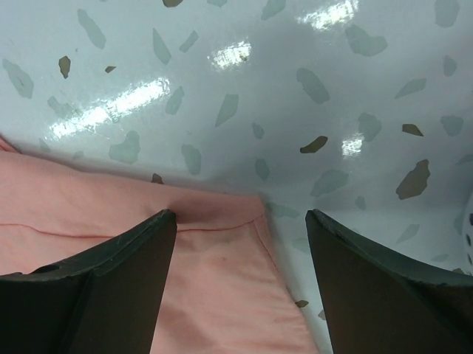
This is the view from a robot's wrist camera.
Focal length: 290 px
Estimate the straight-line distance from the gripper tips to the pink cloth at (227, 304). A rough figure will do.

8cm.

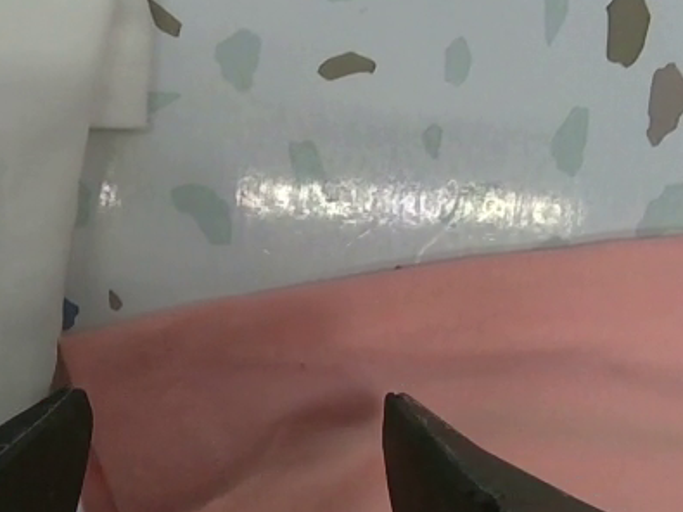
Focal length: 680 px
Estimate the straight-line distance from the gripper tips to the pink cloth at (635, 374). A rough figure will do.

12cm.

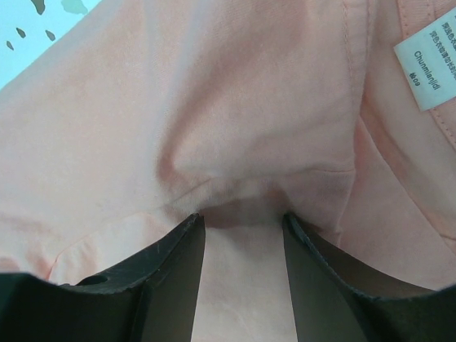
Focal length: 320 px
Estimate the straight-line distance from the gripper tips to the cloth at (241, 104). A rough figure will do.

5cm.

